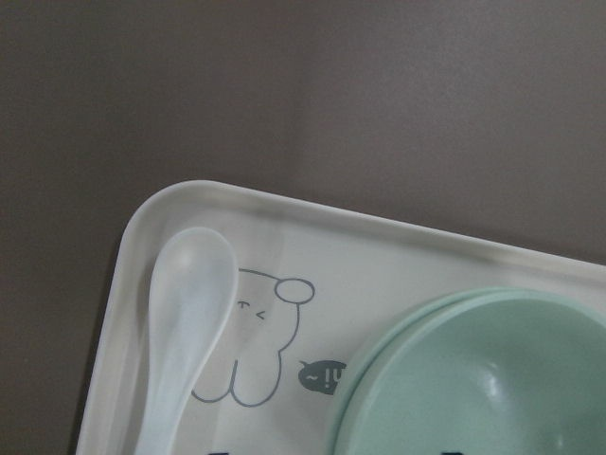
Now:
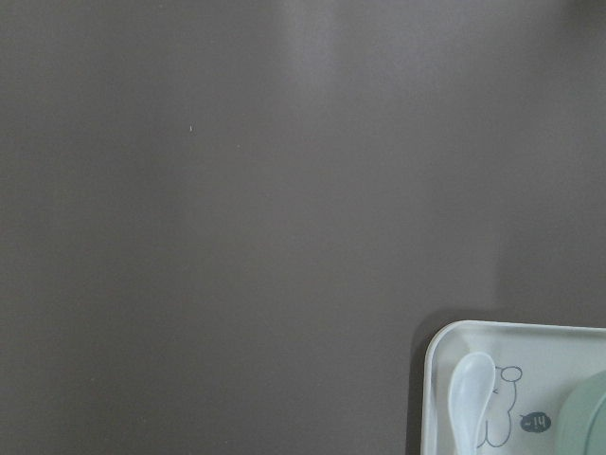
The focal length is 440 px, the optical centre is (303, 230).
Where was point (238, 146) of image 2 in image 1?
out of view
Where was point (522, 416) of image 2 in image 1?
[303, 364]
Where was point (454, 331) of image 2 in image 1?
[191, 199]
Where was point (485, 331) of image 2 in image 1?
[256, 211]
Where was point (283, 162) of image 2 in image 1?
out of view
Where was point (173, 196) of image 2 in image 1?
out of view
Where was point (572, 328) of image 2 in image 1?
[412, 230]
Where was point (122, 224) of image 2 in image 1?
out of view
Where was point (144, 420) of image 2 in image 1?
out of view
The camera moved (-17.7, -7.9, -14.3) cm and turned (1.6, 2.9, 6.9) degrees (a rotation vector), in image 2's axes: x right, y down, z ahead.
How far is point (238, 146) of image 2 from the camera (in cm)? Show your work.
In image 1: out of view, so can't triangulate
Depth by eye ≈ 32.3 cm
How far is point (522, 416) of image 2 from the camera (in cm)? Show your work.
In image 1: (303, 364)
Lens distortion: small
Without the rotation = (303, 364) rotated by (-1.6, -2.9, -6.9) degrees = (298, 378)
Disparity in x = 298 - 522 = -224 px
Pixels from centre = 298 - 303 = -5 px
Depth = (focal length * move right - pixels from centre * move ahead) / disparity = (440 * (-17.7) - (-5) * (-14.3)) / (-224) = (-7788 - 71.5) / (-224) = -7859.5 / (-224) = 35.1 cm
